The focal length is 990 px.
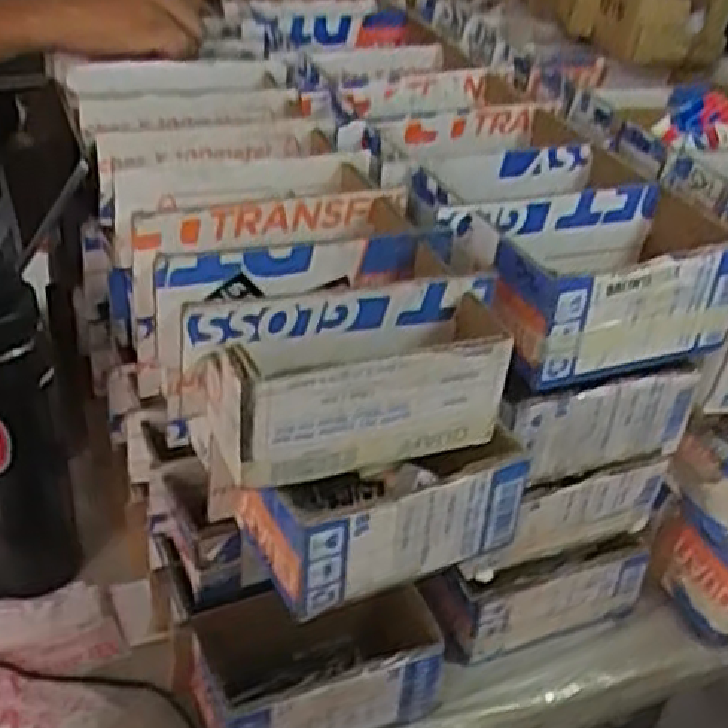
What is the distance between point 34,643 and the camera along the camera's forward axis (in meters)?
0.73

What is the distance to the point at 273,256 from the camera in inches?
22.64

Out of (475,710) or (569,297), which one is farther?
(475,710)

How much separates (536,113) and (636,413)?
26.9 centimetres

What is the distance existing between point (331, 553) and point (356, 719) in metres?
0.20

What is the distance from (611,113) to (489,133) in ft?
0.31

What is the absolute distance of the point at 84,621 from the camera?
2.467 feet

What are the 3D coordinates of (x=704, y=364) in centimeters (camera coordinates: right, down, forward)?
(24.2, 0.0, 70.4)

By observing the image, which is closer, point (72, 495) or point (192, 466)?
point (192, 466)

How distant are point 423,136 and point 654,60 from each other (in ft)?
0.84

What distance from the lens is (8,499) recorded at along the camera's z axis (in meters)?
0.84

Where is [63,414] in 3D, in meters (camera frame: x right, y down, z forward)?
(-0.237, 0.040, 0.777)

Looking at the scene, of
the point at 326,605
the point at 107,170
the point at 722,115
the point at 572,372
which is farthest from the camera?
the point at 722,115

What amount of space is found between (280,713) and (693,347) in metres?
0.36

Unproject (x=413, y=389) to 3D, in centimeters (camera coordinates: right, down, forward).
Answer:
(2.6, 1.3, 52.2)

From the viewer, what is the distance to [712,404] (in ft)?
2.41

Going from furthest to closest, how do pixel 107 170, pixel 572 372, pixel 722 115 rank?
1. pixel 722 115
2. pixel 107 170
3. pixel 572 372

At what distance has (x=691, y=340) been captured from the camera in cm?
64.7

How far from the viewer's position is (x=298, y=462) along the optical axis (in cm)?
51.7

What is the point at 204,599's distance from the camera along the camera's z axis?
663mm

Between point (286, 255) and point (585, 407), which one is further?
point (585, 407)

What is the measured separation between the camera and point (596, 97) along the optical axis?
0.81 meters

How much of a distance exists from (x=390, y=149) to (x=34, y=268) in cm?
43.2
